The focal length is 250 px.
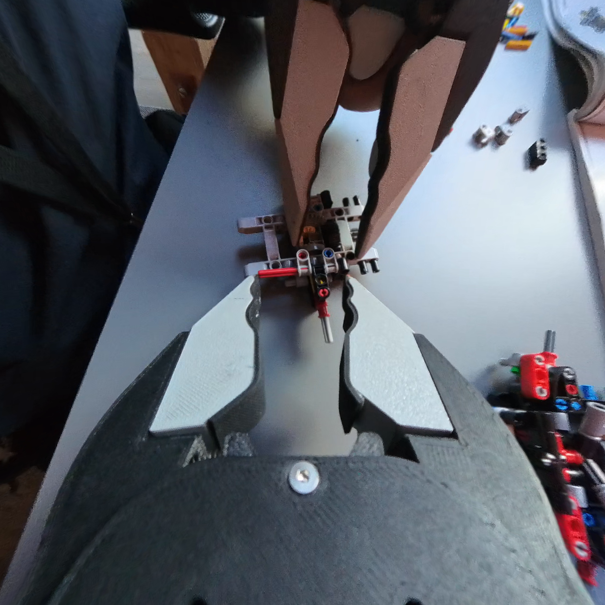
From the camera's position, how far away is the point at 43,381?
0.542ft

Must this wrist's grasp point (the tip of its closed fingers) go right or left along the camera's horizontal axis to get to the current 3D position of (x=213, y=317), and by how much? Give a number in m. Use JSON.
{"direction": "left", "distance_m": 0.035}

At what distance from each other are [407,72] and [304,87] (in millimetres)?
45

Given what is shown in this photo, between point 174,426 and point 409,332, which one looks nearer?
point 174,426

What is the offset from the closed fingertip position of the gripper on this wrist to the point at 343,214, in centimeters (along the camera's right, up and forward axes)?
(2.7, 4.4, 1.4)

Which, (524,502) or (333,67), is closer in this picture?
(524,502)

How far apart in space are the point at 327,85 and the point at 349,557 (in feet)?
0.507

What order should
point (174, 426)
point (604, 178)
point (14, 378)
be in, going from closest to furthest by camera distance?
1. point (174, 426)
2. point (14, 378)
3. point (604, 178)

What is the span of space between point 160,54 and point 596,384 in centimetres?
130.8

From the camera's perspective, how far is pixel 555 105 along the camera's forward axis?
0.233m

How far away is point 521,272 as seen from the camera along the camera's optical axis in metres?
0.181

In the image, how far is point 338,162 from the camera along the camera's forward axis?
0.671ft

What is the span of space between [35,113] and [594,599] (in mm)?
353

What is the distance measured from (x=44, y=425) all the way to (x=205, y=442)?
0.904ft

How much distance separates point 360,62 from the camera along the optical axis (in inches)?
5.21

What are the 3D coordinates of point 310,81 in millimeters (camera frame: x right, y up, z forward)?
(4, 97, 112)

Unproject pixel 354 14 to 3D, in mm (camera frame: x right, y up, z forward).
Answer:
(24, 131, 116)

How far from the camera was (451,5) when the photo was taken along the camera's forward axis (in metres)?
0.102

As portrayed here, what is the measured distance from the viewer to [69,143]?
0.420 ft

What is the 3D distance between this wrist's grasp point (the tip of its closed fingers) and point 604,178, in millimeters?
260

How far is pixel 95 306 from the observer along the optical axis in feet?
0.561

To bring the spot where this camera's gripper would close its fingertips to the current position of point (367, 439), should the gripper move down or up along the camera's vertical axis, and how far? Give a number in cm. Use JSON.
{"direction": "down", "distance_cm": 4.6}

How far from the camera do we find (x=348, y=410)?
0.242ft

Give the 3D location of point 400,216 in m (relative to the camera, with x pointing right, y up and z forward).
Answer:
(0.074, 0.065, 0.192)

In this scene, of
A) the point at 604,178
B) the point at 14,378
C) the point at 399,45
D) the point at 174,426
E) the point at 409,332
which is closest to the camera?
the point at 174,426

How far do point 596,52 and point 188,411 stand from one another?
0.397m
